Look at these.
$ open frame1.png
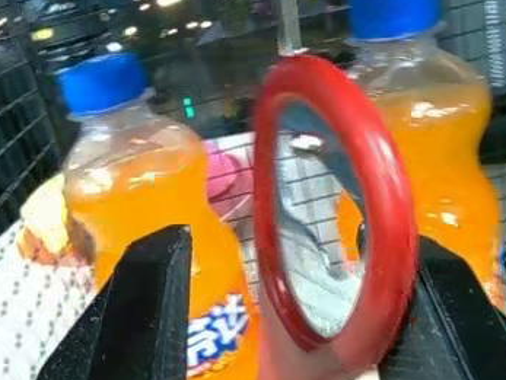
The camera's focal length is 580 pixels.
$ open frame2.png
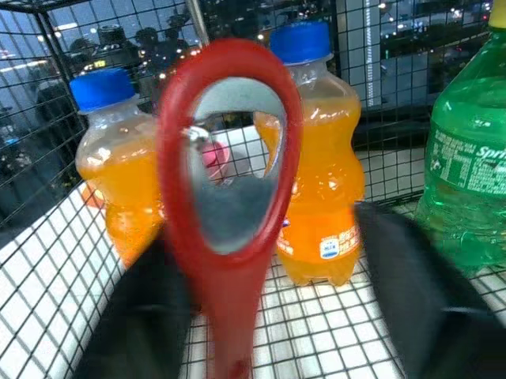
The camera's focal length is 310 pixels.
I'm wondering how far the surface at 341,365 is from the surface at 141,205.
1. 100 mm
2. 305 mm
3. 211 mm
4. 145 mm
4.
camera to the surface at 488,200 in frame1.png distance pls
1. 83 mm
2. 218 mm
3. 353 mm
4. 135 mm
2.
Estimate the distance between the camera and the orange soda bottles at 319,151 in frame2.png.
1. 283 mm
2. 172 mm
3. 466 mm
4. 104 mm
2.
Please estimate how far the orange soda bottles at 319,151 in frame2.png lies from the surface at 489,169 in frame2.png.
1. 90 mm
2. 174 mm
1.
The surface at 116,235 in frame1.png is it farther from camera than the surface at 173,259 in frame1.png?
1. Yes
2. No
1.
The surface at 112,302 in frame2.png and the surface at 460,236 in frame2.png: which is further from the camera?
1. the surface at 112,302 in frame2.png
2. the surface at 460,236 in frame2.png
2.
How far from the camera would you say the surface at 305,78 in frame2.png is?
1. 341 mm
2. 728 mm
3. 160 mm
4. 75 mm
3.
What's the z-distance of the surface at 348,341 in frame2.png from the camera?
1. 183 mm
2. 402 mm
1.
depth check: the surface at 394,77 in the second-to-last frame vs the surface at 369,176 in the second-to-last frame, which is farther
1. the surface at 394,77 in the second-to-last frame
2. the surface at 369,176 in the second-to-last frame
1.
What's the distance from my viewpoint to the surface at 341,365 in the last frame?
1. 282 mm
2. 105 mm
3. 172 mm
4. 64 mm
3.
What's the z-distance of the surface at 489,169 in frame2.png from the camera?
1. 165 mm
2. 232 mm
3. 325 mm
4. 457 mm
1.
